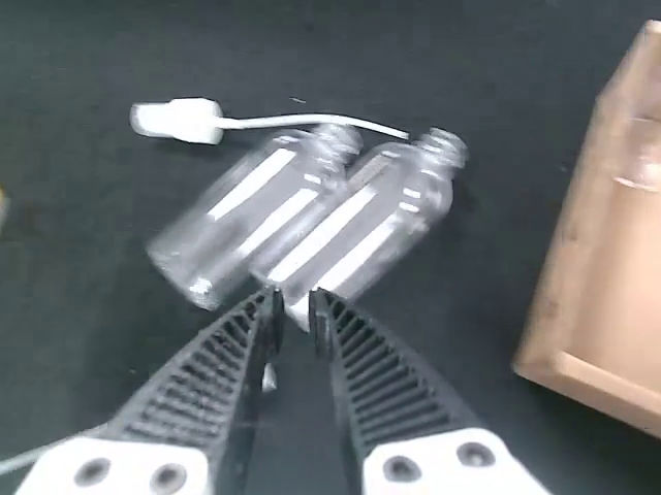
Prompt: How far is the bottles at [252, 210] from me, looking through this camera? Reply in plain English.
Response: Seen from the camera, the bottles at [252, 210] lie at a depth of 8.0 in.

Prompt: Looking at this photo, what's the depth of point [596, 102]? Reply in plain English.
Response: Point [596, 102] appears at a camera distance of 9.7 in.

Prompt: the depth at point [96, 461]? Reply in plain English.
Response: The camera is separated from point [96, 461] by 3.0 in.

Prompt: Along the viewing direction, how far away is point [53, 174]? Reply in plain English.
Response: Point [53, 174] has a depth from the camera of 10.9 in.

Prompt: closer to camera: point [184, 129] or point [287, 417]? Reply in plain English.
Response: Comparing point [184, 129] with point [287, 417], the nearer to the camera is point [287, 417].

Prompt: how far away is point [540, 44] from the camera in this shot
Reply in plain English.
Response: As far as I can tell, point [540, 44] is 10.3 in from the camera.

Prompt: What distance separates point [503, 231] from the camera? Reply in plain English.
Response: Seen from the camera, point [503, 231] lies at a depth of 9.2 in.

